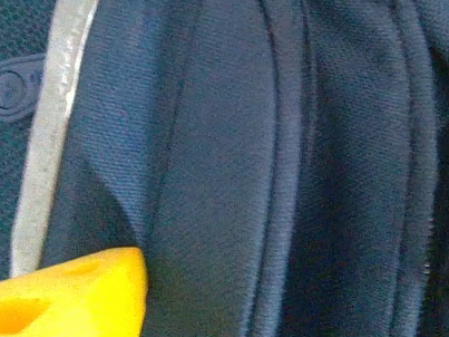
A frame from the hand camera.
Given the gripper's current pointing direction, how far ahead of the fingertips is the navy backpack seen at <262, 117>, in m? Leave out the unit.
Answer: 0.010
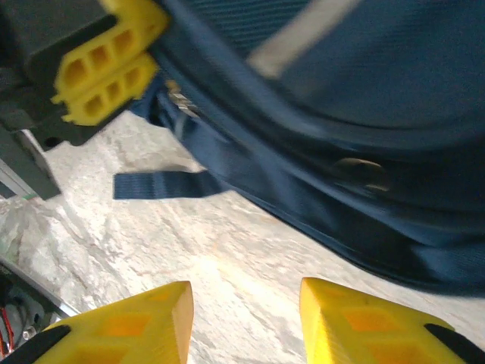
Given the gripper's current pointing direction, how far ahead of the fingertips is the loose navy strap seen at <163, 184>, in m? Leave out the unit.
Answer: 0.167
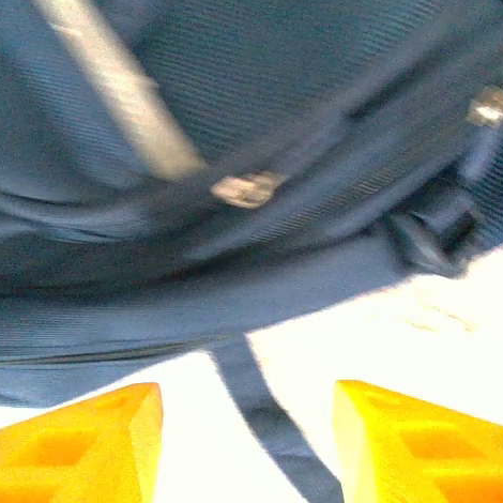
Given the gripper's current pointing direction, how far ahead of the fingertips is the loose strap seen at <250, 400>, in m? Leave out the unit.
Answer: 0.109
